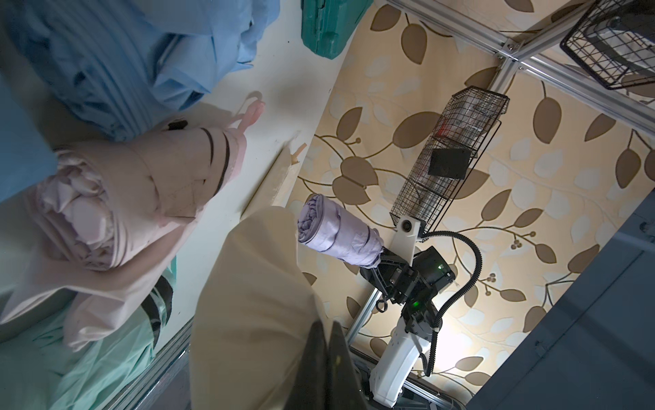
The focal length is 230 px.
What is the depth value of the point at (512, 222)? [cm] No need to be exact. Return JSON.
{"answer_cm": 71}
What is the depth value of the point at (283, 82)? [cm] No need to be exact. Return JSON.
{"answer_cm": 33}
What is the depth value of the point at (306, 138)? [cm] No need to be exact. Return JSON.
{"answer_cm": 59}
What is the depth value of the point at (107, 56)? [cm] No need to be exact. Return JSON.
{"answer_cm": 8}
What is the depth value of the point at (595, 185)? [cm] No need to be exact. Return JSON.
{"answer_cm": 66}
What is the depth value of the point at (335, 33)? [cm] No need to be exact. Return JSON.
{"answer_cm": 29}
